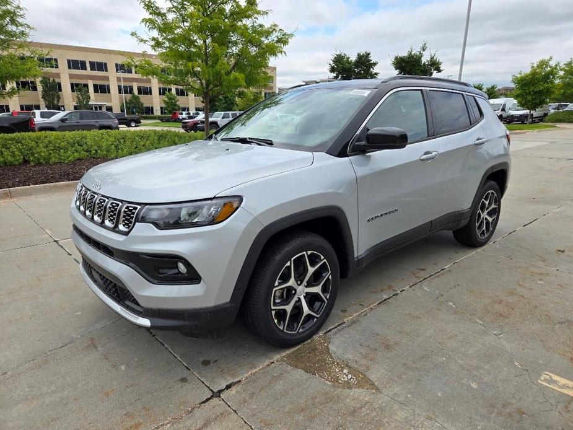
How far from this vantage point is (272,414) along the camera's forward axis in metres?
2.20

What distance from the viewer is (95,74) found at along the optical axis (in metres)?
68.6

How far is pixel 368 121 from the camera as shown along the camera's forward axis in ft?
10.1

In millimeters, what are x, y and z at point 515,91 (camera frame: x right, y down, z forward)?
(16589, -8945, 29188)

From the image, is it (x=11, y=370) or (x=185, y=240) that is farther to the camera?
(x=11, y=370)

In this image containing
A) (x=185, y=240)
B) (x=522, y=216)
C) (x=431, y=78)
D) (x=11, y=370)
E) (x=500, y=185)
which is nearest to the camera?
(x=185, y=240)

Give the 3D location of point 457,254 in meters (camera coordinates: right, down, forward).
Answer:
(1.87, 0.44, 4.42)

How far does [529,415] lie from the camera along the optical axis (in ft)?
7.09

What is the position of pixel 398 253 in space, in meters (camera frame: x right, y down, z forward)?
(1.25, 0.43, 4.50)

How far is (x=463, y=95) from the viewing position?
426 centimetres

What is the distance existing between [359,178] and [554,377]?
5.65 feet

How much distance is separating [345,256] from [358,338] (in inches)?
23.0

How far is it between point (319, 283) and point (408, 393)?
87cm

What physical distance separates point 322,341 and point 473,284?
68.6 inches

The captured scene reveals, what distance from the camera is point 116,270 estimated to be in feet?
7.63

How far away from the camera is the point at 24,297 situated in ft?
11.6

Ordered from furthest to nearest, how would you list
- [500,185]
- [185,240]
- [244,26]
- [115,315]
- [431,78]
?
[244,26]
[500,185]
[431,78]
[115,315]
[185,240]

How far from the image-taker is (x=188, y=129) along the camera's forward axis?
96.8ft

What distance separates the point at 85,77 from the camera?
221 ft

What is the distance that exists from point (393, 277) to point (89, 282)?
8.59 ft

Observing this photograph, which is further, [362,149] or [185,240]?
[362,149]

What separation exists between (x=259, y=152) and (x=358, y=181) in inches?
29.0

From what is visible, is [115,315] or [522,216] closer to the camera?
[115,315]
